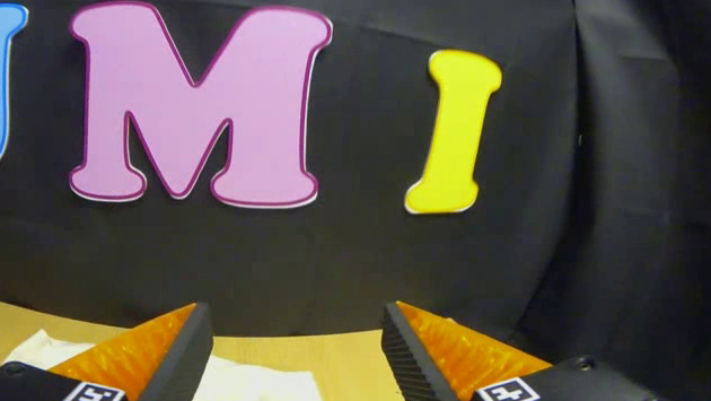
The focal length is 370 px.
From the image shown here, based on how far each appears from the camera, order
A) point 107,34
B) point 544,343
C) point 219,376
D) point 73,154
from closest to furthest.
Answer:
point 107,34 < point 73,154 < point 219,376 < point 544,343

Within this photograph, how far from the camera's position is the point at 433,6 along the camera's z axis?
1.621ft

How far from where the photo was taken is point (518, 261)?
0.756 metres

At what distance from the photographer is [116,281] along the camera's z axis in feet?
1.588

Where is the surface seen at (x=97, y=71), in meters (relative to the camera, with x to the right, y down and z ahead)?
(-0.326, -0.180, 0.348)

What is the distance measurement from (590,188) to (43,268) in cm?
109.2

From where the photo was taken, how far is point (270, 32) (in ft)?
1.357

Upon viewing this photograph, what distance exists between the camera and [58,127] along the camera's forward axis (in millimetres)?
358

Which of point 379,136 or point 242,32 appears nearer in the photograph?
point 242,32

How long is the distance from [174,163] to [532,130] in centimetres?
64.0

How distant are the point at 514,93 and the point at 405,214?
325mm

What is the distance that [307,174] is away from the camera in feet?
1.660

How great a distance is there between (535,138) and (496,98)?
0.147m

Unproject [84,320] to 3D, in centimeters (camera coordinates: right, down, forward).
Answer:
(-48.3, 28.0, 50.4)

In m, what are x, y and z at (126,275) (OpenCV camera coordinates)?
(-0.353, 0.149, 0.484)

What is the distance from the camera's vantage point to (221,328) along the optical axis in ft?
1.913

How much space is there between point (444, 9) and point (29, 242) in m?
0.808

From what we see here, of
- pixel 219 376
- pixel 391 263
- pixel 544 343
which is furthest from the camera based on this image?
pixel 544 343

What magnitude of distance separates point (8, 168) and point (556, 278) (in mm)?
1112

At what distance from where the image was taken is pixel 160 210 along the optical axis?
17.96 inches

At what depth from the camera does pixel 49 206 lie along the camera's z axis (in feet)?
1.295

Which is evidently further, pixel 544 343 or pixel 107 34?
pixel 544 343

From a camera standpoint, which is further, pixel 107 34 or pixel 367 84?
pixel 367 84
